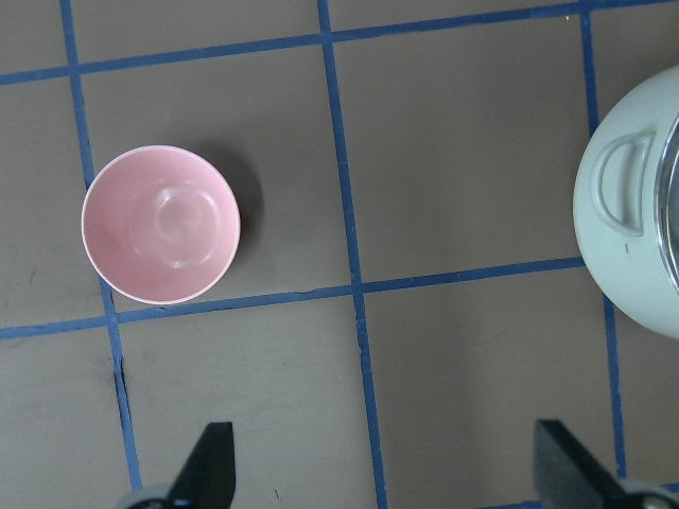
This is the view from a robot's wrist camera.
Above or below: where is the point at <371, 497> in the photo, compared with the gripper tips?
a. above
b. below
b.
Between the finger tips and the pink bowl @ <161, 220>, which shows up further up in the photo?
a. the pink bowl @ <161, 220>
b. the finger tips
a.
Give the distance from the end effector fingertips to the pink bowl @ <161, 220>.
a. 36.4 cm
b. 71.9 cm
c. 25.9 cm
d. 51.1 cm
a.
